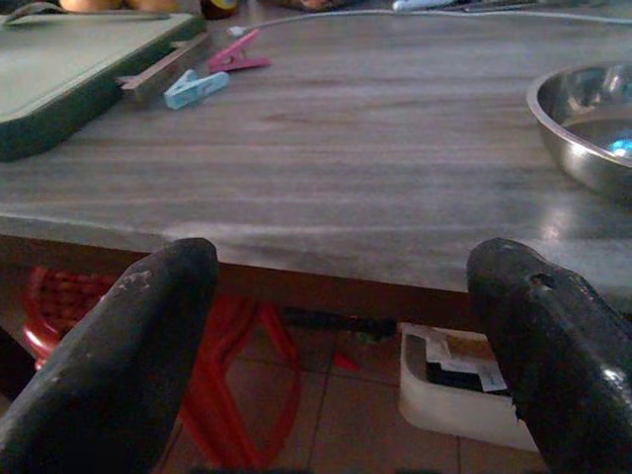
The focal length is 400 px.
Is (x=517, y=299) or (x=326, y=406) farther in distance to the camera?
(x=326, y=406)

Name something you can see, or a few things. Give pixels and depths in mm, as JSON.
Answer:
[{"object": "bowl", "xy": [583, 127], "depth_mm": 221}]

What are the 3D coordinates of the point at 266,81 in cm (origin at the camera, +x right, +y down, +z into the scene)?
(-4.5, -12.1, 31.9)

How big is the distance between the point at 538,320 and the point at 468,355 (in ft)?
2.065

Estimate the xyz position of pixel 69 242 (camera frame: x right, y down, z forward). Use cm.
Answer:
(-12.7, 0.4, 20.0)

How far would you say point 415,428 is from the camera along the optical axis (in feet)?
2.719

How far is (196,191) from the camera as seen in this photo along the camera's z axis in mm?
207

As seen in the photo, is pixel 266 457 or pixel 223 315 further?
pixel 266 457

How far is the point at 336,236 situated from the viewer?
17.6 cm

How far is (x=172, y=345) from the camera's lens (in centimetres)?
7.4

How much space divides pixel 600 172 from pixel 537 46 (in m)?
0.238

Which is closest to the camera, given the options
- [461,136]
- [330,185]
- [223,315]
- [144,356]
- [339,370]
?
[144,356]

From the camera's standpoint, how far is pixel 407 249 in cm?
16.8

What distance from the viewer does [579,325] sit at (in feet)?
0.212

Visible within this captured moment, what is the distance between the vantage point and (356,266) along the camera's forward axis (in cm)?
17.0

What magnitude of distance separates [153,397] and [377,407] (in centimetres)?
87.2

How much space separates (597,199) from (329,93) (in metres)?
0.183

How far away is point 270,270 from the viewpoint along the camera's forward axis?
179 mm
